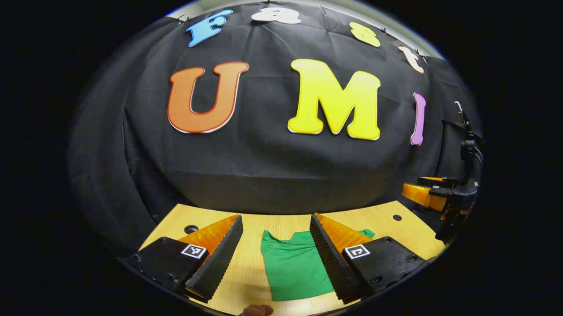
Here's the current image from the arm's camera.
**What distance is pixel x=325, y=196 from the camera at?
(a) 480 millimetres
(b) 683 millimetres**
a

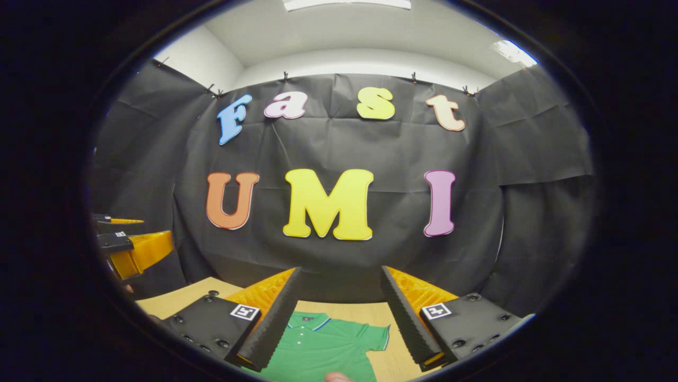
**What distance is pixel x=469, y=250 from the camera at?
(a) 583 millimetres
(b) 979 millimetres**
a

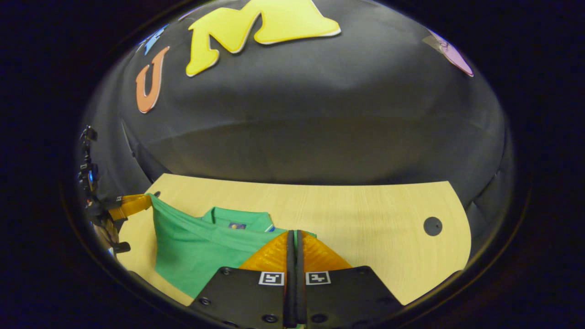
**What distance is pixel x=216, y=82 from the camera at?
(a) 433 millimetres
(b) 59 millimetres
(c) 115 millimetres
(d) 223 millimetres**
d

